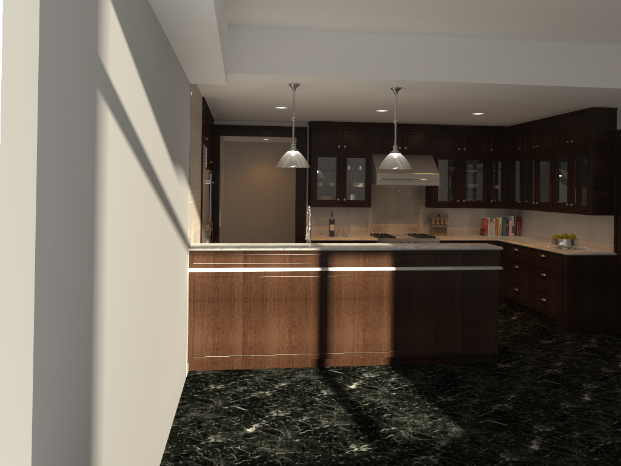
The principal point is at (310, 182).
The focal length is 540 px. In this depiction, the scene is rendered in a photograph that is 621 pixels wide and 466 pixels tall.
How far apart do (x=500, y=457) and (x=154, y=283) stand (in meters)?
2.30

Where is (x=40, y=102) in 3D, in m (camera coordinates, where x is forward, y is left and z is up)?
(1.21, 0.61, 0.18)

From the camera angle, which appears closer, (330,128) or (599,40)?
(599,40)

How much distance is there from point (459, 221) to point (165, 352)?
605 cm

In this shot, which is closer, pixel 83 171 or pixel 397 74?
pixel 83 171

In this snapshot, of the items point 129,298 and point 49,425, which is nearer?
point 49,425

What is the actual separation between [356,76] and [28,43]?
4.01 meters

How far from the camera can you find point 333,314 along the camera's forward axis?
478 centimetres

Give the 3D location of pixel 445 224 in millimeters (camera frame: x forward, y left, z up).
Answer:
(8234, -2075, -652)

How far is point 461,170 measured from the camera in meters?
8.08

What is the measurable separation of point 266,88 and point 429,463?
139 inches

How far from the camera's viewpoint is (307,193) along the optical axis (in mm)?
8092

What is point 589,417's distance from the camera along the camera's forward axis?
12.6 ft

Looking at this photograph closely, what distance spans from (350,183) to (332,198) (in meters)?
0.35

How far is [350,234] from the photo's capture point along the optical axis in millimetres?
8166

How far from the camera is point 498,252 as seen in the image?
196 inches

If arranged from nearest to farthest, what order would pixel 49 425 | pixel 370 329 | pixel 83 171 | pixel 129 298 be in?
pixel 49 425 < pixel 83 171 < pixel 129 298 < pixel 370 329

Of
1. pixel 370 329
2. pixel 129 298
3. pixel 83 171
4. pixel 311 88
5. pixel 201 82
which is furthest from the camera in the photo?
pixel 311 88

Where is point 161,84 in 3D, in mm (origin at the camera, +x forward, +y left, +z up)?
(2947, 823, 538)

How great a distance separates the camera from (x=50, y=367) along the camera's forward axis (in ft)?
4.25

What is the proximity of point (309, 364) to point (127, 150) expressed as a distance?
3302mm

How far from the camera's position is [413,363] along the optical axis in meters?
4.94

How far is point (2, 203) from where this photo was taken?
803 mm
